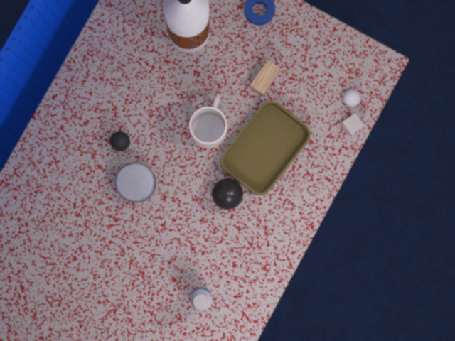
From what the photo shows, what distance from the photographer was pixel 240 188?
70.60 inches

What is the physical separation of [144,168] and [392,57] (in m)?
0.59

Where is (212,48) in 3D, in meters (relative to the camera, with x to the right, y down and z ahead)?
(-0.033, -0.264, 1.862)

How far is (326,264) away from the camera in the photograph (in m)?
2.63

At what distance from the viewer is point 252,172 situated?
1.84 m

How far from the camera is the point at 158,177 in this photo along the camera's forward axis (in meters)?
1.84

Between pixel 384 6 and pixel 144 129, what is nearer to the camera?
pixel 144 129

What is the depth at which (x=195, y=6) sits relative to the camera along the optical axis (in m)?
1.59

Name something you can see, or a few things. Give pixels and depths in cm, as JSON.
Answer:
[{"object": "tray", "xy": [265, 148], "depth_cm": 184.6}, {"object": "block", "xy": [352, 124], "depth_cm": 182.2}]

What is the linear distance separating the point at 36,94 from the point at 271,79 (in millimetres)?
581

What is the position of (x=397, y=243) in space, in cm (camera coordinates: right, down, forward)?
(52.3, 22.4, 263.8)

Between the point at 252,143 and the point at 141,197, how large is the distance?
26.5cm

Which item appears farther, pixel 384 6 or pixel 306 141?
pixel 384 6

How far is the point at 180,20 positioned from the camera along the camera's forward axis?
1.61m

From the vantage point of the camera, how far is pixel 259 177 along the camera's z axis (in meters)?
1.84

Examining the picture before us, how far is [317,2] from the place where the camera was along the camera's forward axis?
8.810ft

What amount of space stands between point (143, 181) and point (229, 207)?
0.617ft
